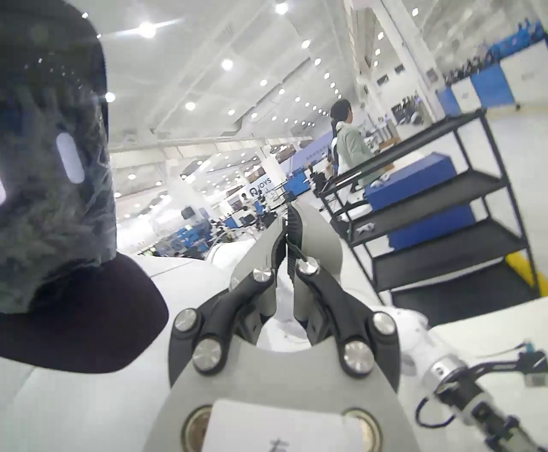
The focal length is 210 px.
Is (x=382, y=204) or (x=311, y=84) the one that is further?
(x=311, y=84)

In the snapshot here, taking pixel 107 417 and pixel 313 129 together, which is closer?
pixel 107 417

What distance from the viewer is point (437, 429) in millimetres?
384

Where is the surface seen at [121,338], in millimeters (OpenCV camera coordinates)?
(-138, 106, 166)

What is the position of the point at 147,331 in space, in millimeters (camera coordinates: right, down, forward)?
(-124, 107, 181)

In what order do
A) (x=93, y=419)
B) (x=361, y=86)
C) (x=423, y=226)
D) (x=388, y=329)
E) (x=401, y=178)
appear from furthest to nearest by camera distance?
1. (x=361, y=86)
2. (x=401, y=178)
3. (x=423, y=226)
4. (x=93, y=419)
5. (x=388, y=329)

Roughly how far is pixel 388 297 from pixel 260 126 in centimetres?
633.3

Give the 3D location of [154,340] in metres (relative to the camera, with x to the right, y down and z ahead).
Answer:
(-0.114, 0.113, 0.178)

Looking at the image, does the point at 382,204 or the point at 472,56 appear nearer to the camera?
the point at 382,204

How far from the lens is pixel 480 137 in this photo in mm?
3549

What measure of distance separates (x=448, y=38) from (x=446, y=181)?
21.165 feet

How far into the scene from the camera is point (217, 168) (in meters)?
6.220

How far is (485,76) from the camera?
3.956 metres

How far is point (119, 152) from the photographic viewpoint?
4034 mm

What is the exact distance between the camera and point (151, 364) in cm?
16.0

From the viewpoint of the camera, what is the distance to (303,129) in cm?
711.2

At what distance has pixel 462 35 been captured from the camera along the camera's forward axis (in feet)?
14.657

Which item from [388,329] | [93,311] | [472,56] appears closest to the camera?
[388,329]

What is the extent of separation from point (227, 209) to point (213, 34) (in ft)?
12.835

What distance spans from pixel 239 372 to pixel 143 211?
6.352 meters

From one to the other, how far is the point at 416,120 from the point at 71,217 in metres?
7.182

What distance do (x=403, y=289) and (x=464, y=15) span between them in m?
6.763

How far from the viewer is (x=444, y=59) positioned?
504.7 cm
